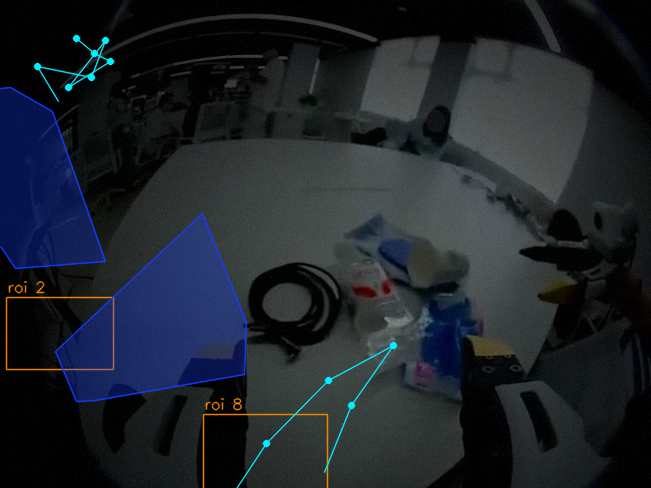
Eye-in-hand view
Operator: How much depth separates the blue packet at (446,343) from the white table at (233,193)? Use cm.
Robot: 19.5 cm more distance.
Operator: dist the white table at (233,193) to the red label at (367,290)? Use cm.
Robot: Best guess: 38.1 cm.
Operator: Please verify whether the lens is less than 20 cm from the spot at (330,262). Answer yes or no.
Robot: No
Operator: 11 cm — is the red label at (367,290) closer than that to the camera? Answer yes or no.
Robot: No
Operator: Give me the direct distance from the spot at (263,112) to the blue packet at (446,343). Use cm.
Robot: Around 253.6 cm, point to point.
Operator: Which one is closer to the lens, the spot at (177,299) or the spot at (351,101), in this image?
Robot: The spot at (177,299) is closer to the camera.
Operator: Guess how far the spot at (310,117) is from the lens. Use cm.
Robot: 214.1 cm or so.
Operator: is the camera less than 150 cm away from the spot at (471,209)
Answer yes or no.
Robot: Yes
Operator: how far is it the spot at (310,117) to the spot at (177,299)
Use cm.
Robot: I'd say 252.7 cm.
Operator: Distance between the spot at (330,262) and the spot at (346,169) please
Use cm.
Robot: roughly 46.7 cm
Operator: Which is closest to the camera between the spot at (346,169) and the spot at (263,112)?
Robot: The nearer one is the spot at (346,169).
